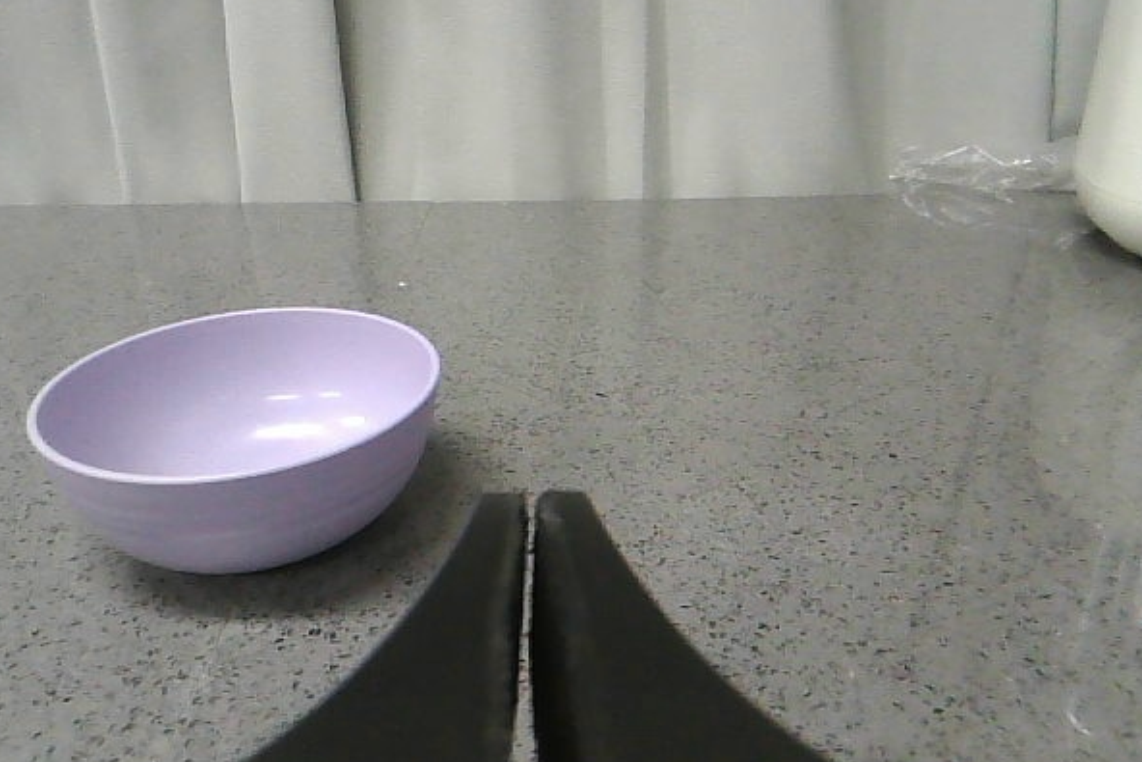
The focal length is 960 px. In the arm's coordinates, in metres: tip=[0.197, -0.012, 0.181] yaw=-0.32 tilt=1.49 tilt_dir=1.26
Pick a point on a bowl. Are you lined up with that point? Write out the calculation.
Bowl: at (236, 435)
Where the gripper would land if lowered straight down: below the image
Gap right in the image ≈ -0.116 m
Gap up in the image ≈ 0.223 m
Image right, in the arm's axes = (cos(yaw), sin(yaw)) = (cos(-0.32), sin(-0.32)) = (0.949, -0.315)
Image up, in the arm's axes = (-sin(yaw), cos(yaw)) = (0.315, 0.949)
Move = gap right × image right + gap up × image up = -0.116 × (0.949, -0.315) + 0.223 × (0.315, 0.949) = (-0.040, 0.248) m
Goal = tip + move = (0.197, -0.012) + (-0.040, 0.248) = (0.157, 0.236) m
Length of the move = √((-0.040)² + 0.248²) = 0.251 m
Lined up (within 0.02 m)? 0.251 ≥ 0.02, so no
